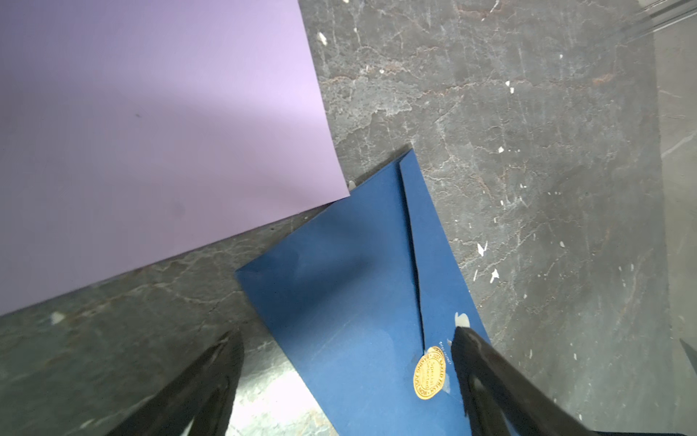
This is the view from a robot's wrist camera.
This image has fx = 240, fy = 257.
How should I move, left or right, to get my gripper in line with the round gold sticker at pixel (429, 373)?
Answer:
Hmm, right.
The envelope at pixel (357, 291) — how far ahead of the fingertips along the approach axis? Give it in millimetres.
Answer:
It's 30 mm.
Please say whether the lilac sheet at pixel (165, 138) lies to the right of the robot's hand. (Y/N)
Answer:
N
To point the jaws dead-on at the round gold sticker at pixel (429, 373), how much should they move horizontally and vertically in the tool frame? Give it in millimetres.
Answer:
Shift 48 mm right and 59 mm down.
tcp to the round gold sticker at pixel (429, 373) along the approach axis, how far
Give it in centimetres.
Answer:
I'd say 2.5 cm.
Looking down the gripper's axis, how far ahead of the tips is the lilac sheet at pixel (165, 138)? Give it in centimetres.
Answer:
That'd be 2.7 cm.
